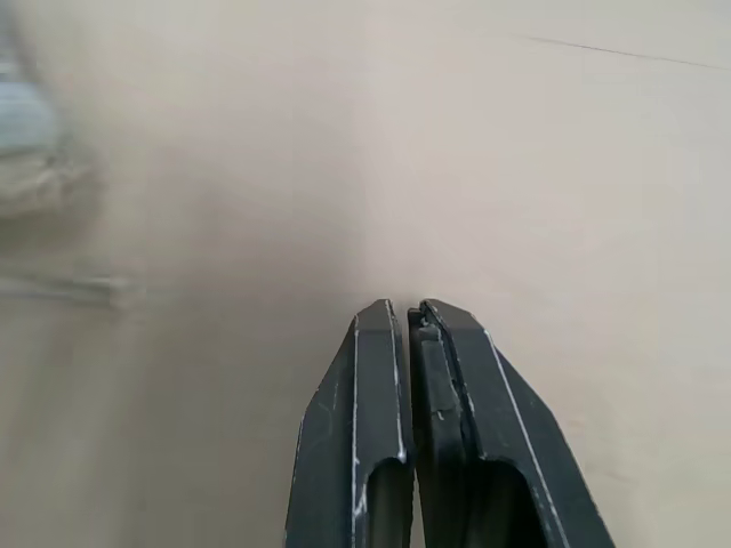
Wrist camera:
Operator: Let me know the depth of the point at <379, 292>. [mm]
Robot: About 109 millimeters from the camera.
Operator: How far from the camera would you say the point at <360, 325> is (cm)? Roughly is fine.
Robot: Approximately 8 centimeters.
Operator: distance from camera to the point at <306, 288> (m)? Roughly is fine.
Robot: Roughly 0.11 meters.
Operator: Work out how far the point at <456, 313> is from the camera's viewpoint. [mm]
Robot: Approximately 83 millimeters.
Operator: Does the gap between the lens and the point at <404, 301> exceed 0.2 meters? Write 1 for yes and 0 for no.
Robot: 0
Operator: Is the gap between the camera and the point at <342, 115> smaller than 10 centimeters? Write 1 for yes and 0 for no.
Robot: 0
